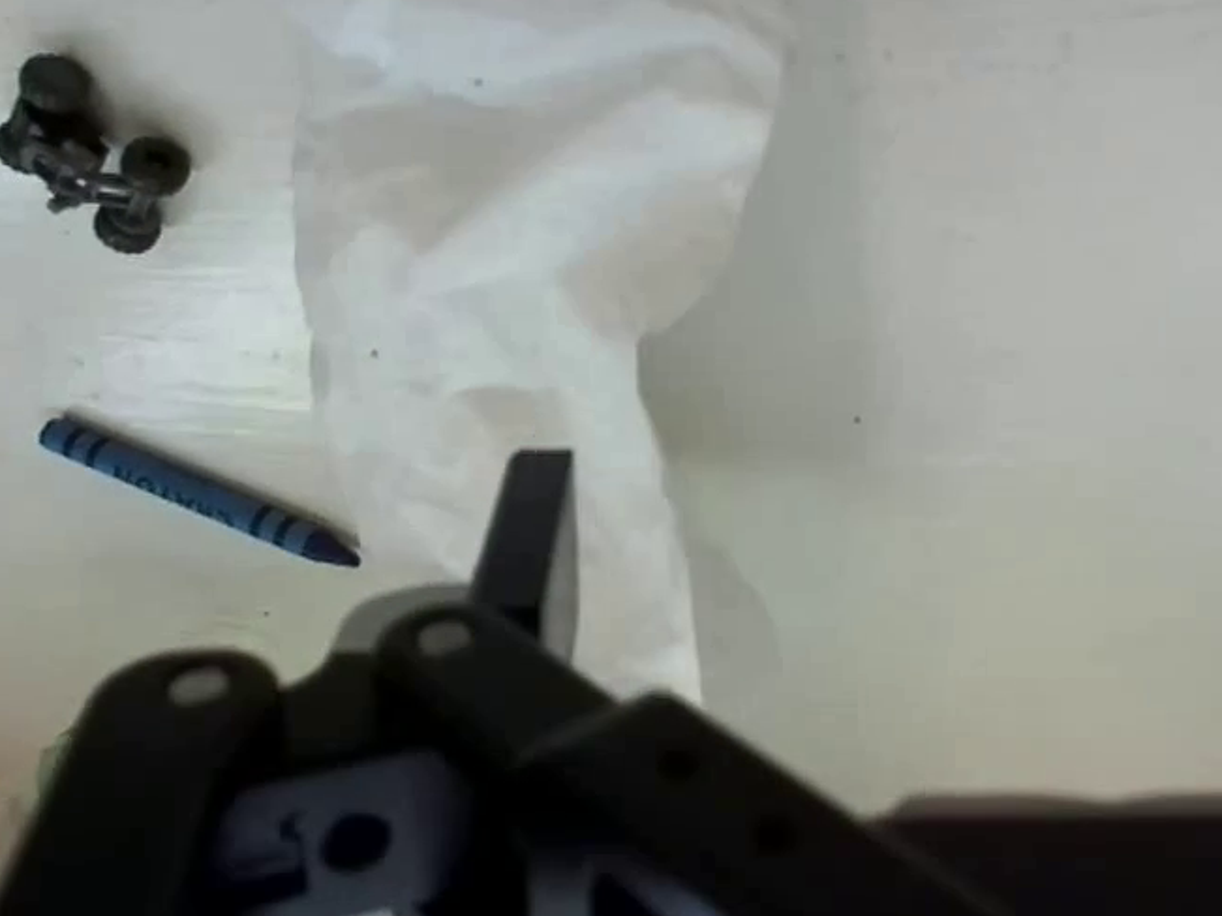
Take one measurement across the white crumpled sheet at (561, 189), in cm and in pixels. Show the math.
Actual size: about 8.2 cm
Endpoints: (296, 225), (763, 162)
Size in the image = sqrt((763 - 296)^2 + (225 - 162)^2) = 471 px
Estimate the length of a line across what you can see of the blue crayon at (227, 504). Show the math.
Actual size: about 8.6 cm
Endpoints: (43, 430), (358, 557)
Size in the image = sqrt((358 - 43)^2 + (557 - 430)^2) = 340 px
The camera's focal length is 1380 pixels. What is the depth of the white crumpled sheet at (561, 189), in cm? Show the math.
Depth = focal length * actual size / size in the image = 1380 * 8.2 / 471 = 24.0 cm
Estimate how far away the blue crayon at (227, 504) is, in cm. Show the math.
Depth = focal length * actual size / size in the image = 1380 * 8.6 / 340 = 34.9 cm
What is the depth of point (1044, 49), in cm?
22.1
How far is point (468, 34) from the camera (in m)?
0.22
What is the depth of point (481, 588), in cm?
12.6
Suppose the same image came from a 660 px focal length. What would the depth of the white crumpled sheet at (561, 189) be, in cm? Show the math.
Depth = focal length * actual size / size in the image = 660 * 8.2 / 471 = 11.5 cm
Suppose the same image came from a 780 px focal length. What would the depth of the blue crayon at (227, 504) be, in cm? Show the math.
Depth = focal length * actual size / size in the image = 780 * 8.6 / 340 = 19.7 cm
